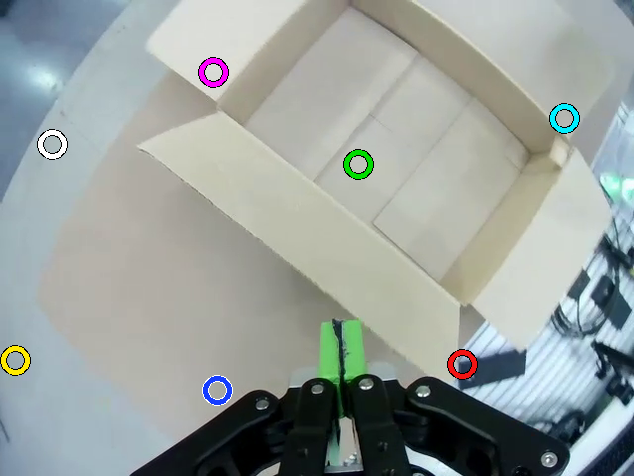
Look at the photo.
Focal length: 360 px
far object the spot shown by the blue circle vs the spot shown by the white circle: the spot shown by the white circle
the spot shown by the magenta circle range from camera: 35 centimetres
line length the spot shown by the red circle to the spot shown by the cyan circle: 47 centimetres
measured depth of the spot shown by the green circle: 47 centimetres
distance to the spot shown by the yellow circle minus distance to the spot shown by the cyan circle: 94 centimetres
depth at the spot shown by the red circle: 62 centimetres
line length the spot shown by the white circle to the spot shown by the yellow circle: 110 centimetres
